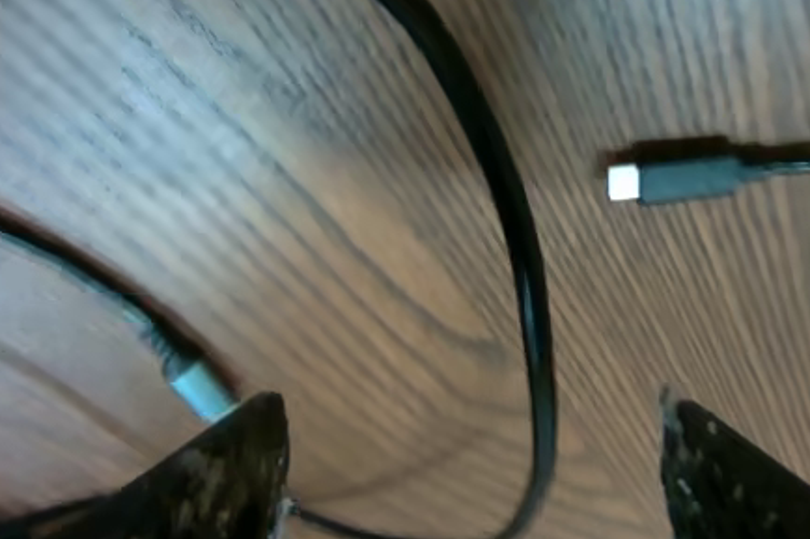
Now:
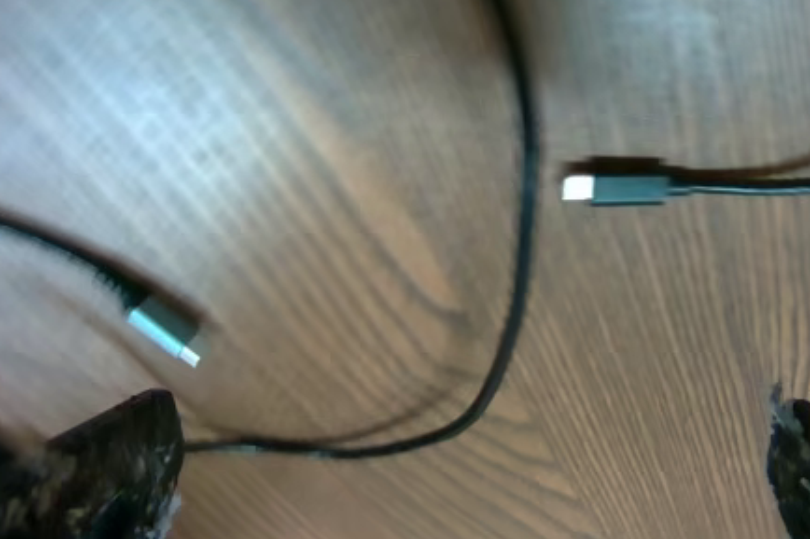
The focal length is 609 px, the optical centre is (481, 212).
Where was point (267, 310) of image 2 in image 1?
[263, 358]
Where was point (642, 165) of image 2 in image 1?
[703, 146]
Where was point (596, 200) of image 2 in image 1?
[645, 198]
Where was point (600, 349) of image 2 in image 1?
[661, 367]
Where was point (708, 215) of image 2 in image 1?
[789, 199]
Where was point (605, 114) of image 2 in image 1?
[650, 85]
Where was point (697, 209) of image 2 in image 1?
[775, 194]
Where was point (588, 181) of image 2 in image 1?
[633, 174]
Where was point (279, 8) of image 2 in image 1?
out of view
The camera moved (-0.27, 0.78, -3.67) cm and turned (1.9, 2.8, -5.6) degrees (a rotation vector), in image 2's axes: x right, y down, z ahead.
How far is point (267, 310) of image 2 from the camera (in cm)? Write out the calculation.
In image 1: (263, 358)
Lens distortion: small
Corrected for the turn = (263, 358) rotated by (-1.9, -2.8, 5.6) degrees = (212, 358)
Shift in x = 212 - 267 = -55 px
Pixels from centre = 212 - 481 = -269 px
Depth = (focal length · move right - pixels from centre · move ahead) / shift = (609 · (-0.27) - (-269) · (-3.67)) / (-55) = (-164.43 - 987.23) / (-55) = -1151.66 / (-55) = 20.9 cm
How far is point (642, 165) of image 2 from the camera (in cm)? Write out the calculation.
In image 1: (703, 146)
Lens distortion: small
Corrected for the turn = (703, 146) rotated by (-1.9, -2.8, 5.6) degrees = (674, 187)
Shift in x = 674 - 642 = 32 px
Pixels from centre = 674 - 481 = 193 px
Depth = (focal length · move right - pixels from centre · move ahead) / shift = (609 · (-0.27) - 193 · (-3.67)) / 32 = (-164.43 - (-708.31)) / 32 = 543.88 / 32 = 17.0 cm
